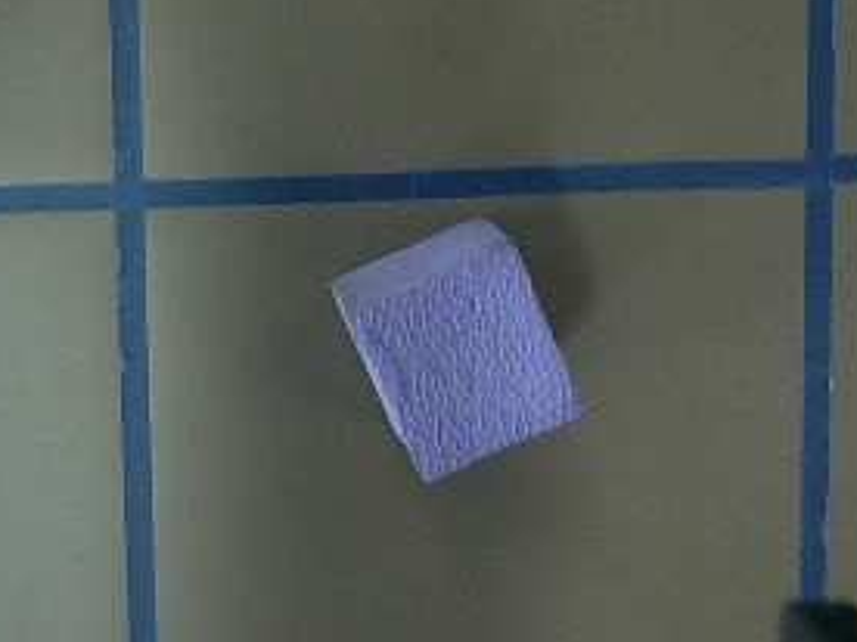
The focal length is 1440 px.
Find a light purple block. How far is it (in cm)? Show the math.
Pixel: (445, 317)
Endpoints: (414, 247), (502, 449)
Size in pixels = sqrt((502 - 414)**2 + (449 - 247)**2) = 220 px
True size ~ 7.0 cm
Depth = focal length * true size / size in pixels = 1440 * 7.0 / 220 = 45.8 cm
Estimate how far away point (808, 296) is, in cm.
50.5
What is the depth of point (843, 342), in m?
0.507
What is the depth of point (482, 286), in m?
0.441
